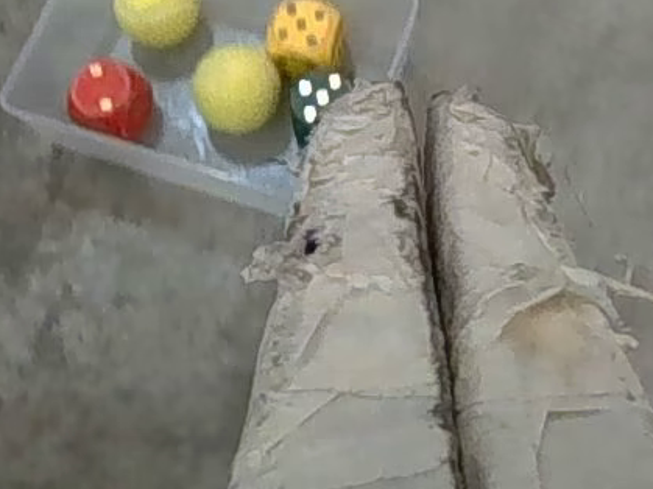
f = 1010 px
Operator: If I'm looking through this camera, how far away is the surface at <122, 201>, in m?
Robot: Maybe 0.775 meters.
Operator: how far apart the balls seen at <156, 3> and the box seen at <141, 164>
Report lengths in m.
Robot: Roughly 0.124 meters.
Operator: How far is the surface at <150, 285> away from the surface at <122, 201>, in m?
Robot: Somewhere around 0.073 meters.
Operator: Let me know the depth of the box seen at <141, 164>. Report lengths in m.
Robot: Maybe 0.766 meters.
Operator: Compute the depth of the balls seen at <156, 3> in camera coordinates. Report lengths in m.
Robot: Maybe 0.761 meters.
